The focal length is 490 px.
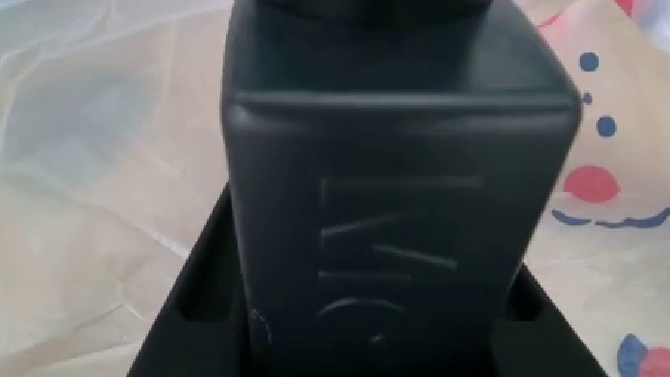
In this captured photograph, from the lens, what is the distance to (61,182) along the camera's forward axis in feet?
0.453

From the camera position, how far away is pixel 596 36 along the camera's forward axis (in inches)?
6.65

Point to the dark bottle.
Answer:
(391, 197)

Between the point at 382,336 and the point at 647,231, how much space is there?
0.126m

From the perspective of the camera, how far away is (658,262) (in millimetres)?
148

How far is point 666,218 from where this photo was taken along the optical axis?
0.158 meters

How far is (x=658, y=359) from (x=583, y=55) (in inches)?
4.04

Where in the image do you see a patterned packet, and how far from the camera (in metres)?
(664, 240), 0.153 metres

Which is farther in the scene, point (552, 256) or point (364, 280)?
point (552, 256)

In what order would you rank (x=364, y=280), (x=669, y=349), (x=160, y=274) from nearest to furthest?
(x=364, y=280) → (x=669, y=349) → (x=160, y=274)

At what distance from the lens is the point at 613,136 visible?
17.3cm

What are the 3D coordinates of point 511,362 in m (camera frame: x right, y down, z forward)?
(0.027, 0.027, 0.075)

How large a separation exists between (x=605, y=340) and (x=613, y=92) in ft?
0.288

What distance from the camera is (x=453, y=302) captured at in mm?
66

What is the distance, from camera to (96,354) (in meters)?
0.130

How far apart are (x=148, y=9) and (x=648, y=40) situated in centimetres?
15.9

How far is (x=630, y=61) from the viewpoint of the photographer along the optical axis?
0.165m

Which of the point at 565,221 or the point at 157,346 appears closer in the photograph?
the point at 157,346

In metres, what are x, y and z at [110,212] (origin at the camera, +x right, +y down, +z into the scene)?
(-0.071, 0.007, 0.147)
